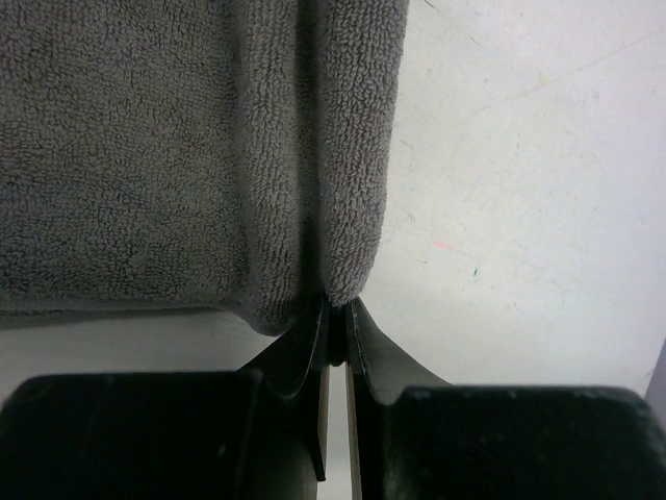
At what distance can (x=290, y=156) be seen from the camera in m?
0.140

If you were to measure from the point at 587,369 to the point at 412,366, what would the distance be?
0.319 meters

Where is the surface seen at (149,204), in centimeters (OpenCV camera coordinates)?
(-6.6, -1.8, 14.0)

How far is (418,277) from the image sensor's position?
21.8 centimetres

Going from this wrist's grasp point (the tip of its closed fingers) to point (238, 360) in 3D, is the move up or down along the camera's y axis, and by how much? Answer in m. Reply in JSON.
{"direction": "down", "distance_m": 0.027}

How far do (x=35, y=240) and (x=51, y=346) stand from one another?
0.038 metres

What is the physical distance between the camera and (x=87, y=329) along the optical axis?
0.144 meters

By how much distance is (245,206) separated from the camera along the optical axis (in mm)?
146

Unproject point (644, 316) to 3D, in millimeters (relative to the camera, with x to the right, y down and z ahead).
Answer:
(275, 54, 367)

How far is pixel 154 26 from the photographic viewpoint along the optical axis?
132 millimetres

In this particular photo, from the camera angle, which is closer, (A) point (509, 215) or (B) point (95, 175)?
(B) point (95, 175)

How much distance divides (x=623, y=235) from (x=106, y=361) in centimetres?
35.7

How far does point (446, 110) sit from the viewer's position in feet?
0.671

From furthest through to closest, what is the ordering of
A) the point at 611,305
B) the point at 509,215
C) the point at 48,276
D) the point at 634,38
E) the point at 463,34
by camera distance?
the point at 611,305 > the point at 634,38 > the point at 509,215 > the point at 463,34 > the point at 48,276

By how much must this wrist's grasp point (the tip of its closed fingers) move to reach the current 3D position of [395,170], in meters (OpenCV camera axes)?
(0.028, -0.059, 0.047)

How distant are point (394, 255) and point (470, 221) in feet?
0.179

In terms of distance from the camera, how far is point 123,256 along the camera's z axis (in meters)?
0.137

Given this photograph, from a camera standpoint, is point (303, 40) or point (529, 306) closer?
point (303, 40)

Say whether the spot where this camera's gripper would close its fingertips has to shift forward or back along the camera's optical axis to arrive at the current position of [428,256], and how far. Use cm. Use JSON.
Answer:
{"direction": "forward", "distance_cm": 6.9}

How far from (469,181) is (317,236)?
0.116 m

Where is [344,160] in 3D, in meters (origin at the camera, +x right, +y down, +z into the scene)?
(0.001, -0.030, 0.130)

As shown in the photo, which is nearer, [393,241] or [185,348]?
[185,348]

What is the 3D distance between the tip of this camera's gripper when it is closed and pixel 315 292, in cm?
1.0

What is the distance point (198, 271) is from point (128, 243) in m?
0.025

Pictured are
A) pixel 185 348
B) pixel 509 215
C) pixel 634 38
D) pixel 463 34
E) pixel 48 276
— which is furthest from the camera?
pixel 634 38

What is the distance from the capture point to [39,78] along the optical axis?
121mm

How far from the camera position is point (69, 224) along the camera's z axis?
5.11 inches
